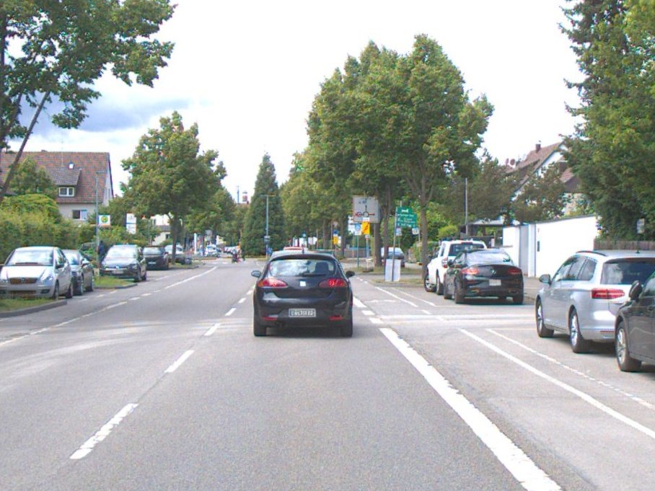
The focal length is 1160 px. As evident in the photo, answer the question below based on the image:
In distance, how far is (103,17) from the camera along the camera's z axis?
28.8m

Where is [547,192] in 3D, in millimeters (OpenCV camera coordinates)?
(11305, -2564, 59677)

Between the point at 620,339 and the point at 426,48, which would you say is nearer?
the point at 620,339

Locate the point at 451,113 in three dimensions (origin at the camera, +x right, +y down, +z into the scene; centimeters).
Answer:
(487, -494, 4577)

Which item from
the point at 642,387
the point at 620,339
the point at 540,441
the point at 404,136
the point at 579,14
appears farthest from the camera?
the point at 404,136

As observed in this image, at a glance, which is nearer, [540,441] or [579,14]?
[540,441]

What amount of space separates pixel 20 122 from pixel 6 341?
11.4m

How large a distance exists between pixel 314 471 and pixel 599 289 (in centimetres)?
948

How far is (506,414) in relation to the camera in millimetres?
10937

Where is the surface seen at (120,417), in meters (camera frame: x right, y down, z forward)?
(-1.88, 1.49, 10.61)

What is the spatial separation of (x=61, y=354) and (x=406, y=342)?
215 inches

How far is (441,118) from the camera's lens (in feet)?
153

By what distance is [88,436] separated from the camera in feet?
31.3

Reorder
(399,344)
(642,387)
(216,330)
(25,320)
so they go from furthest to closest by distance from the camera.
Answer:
(25,320)
(216,330)
(399,344)
(642,387)

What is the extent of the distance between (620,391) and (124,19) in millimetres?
19019

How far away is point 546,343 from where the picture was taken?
18.7m

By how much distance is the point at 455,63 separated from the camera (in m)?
46.4

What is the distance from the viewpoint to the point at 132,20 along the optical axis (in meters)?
28.5

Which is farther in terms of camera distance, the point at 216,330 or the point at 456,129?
the point at 456,129

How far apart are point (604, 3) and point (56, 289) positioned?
19.5 meters

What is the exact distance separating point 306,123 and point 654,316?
2201 inches

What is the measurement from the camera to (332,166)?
63.7m

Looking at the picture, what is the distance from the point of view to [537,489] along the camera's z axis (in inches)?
294
